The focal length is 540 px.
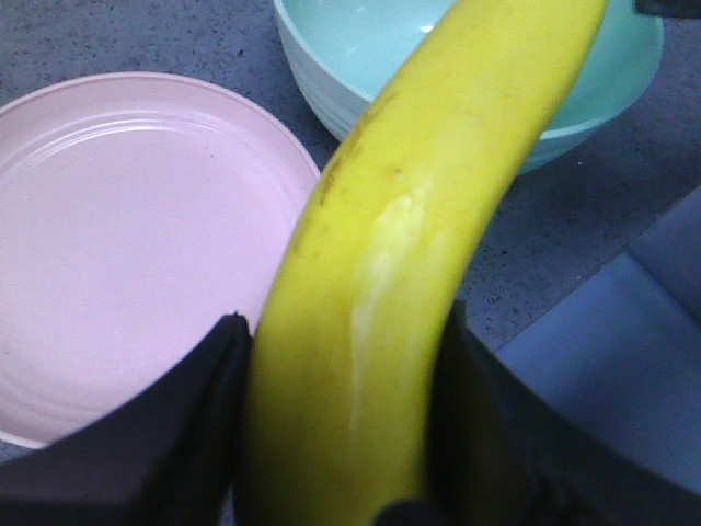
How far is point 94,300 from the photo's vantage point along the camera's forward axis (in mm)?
264

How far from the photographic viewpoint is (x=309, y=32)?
32.5 cm

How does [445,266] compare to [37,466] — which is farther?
[445,266]

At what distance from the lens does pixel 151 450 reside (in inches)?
2.78

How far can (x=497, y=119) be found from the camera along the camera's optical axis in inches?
4.59

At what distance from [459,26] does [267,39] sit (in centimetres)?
26.9

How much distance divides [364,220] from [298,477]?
0.160ft

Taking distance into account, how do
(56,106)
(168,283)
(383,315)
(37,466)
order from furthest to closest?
(56,106)
(168,283)
(383,315)
(37,466)

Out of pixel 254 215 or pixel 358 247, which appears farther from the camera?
pixel 254 215

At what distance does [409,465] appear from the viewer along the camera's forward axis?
101 mm

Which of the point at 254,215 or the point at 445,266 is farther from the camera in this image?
the point at 254,215

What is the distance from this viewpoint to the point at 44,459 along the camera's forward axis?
0.221ft

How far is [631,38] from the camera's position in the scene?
0.912 feet

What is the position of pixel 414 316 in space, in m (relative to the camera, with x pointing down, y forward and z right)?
(0.015, 0.102, 0.012)

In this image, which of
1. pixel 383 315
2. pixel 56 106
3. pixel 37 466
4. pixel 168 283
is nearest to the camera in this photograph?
pixel 37 466

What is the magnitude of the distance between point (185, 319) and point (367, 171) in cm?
18.5

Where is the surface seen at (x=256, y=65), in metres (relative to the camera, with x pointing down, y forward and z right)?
(-0.114, 0.355, -0.062)

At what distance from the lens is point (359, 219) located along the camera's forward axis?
105mm

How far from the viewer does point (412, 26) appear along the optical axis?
0.367 m

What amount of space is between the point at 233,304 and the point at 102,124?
13.1 cm

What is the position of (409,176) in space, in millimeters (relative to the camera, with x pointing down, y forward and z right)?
(-12, 108, 12)

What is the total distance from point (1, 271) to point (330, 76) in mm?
186

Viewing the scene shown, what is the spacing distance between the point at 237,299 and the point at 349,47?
0.604ft
